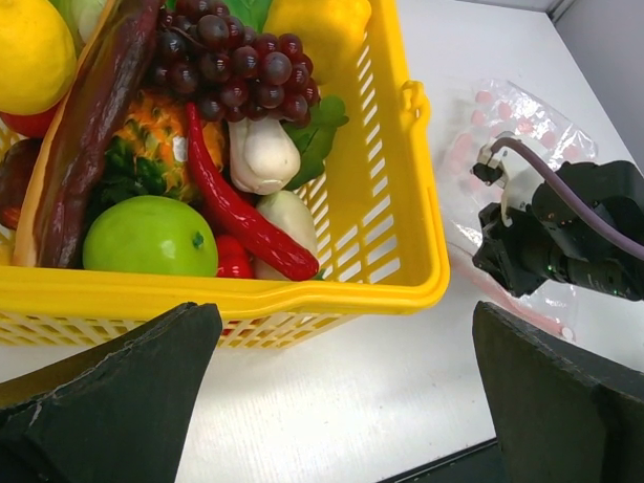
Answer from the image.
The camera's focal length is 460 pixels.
- If the basket located at [24, 306] gets towed away from the middle of the image, which side goes first, left or right?
= left
- If this photo were flipped vertically, which side would the basket located at [24, 306] be on, left or right?
= left
